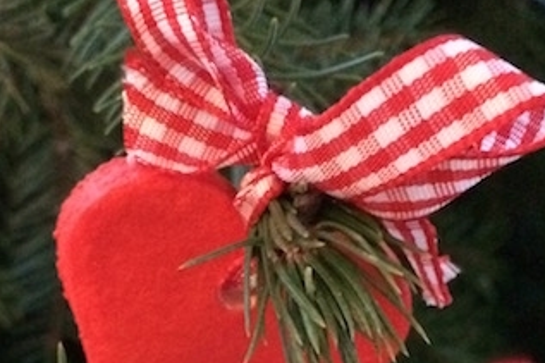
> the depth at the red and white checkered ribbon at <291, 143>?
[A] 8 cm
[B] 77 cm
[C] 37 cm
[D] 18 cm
C
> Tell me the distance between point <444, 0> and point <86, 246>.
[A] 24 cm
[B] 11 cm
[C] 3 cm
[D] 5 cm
A
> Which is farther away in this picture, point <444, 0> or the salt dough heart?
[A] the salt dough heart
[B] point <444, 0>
B
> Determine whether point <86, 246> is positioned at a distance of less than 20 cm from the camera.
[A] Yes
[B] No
B
